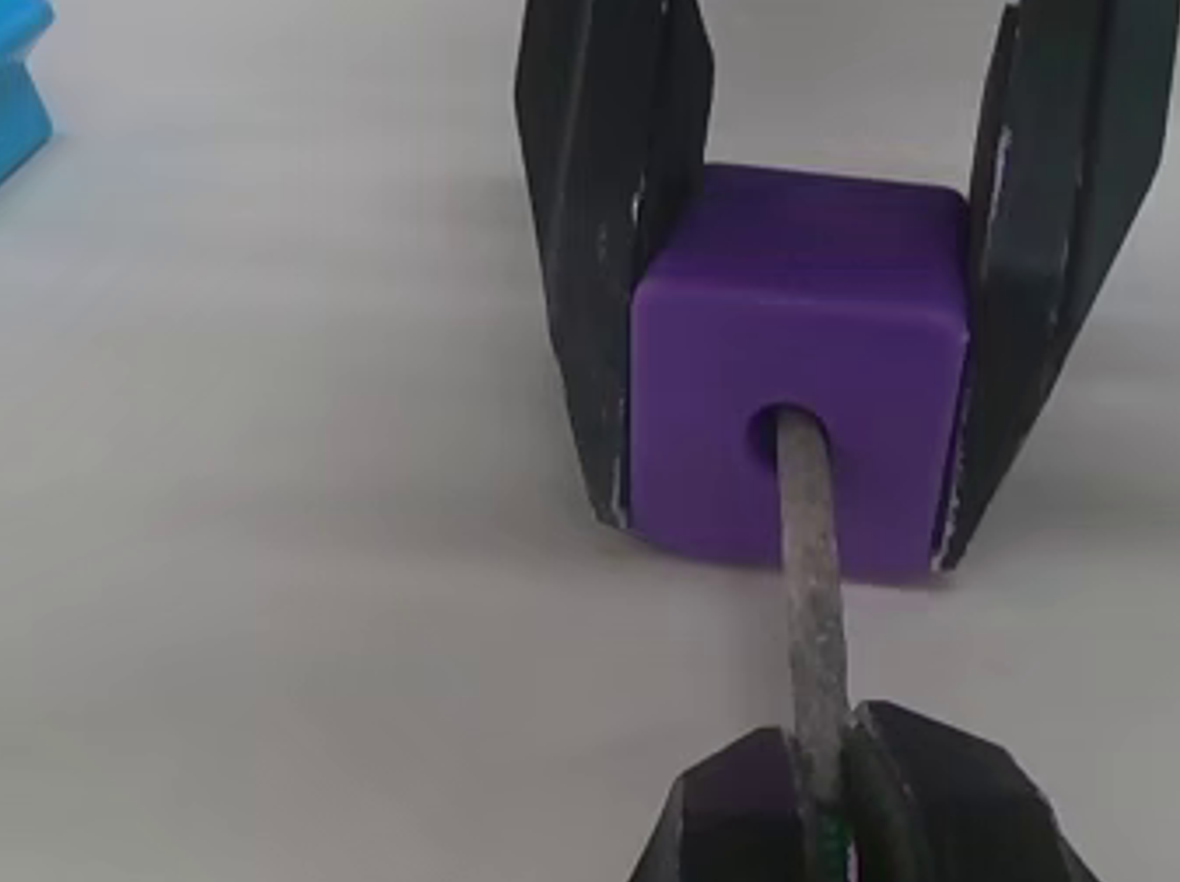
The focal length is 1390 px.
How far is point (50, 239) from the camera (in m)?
0.180
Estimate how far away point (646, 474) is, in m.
0.129
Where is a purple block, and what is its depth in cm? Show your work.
Pixel: (810, 292)
Edges: (631, 352), (958, 390)
Apparent size = √((958 - 631)² + (390 - 352)²) = 329 px
Physical size ≈ 2.9 cm
Depth = focal length · physical size / apparent size = 1390 · 2.9 / 329 = 12.3 cm
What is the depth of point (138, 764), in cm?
11.5
